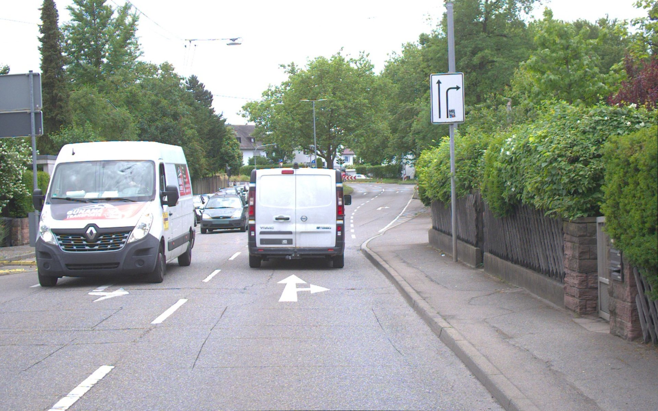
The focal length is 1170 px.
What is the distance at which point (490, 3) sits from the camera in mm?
58895

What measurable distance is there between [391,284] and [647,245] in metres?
9.45

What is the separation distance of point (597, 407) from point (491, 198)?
10837 mm

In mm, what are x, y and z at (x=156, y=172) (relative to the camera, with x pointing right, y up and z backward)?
(-3065, 523, -21077)

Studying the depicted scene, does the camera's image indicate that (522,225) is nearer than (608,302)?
No

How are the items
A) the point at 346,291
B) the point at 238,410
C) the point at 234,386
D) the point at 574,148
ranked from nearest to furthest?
1. the point at 238,410
2. the point at 234,386
3. the point at 574,148
4. the point at 346,291

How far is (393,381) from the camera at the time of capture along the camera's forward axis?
913 cm

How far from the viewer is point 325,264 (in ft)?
77.6

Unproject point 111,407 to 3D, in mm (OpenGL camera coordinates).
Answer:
(-1464, -1400, -8005)

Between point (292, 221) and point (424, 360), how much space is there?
37.9 feet

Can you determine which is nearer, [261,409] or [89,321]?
[261,409]

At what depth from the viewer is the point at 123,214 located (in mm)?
19074

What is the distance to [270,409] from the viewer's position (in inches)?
315

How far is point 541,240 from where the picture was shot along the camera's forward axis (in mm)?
14769

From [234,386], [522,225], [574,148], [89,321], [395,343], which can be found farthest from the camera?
[522,225]

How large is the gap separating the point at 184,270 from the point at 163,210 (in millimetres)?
2630

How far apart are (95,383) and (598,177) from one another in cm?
567

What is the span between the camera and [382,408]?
26.3 ft

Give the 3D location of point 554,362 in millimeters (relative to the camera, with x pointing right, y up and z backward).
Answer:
(1821, -1279, -9388)

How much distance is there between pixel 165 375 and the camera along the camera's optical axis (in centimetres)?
942

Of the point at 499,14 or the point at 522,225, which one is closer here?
the point at 522,225

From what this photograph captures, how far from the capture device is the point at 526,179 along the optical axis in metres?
14.5

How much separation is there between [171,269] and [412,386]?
1104 centimetres
